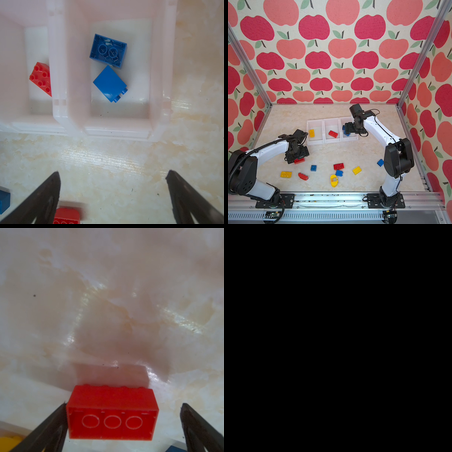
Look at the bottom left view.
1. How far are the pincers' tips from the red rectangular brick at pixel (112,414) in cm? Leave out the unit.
1
